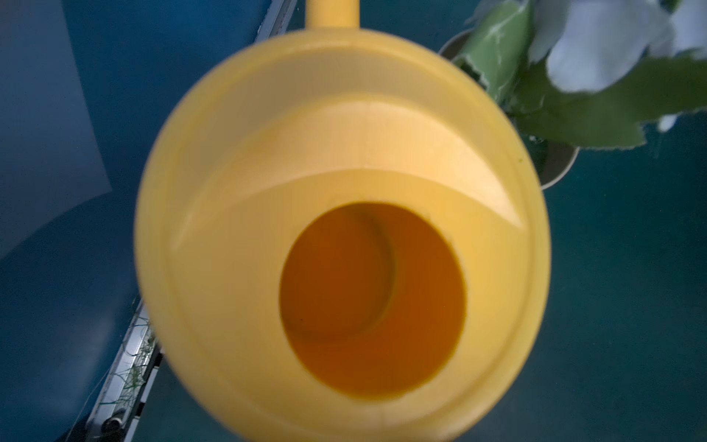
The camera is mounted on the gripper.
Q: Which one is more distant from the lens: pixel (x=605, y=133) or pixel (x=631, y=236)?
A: pixel (x=631, y=236)
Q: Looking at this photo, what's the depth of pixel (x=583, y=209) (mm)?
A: roughly 200 mm
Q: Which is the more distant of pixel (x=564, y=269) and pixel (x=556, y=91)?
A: pixel (x=564, y=269)
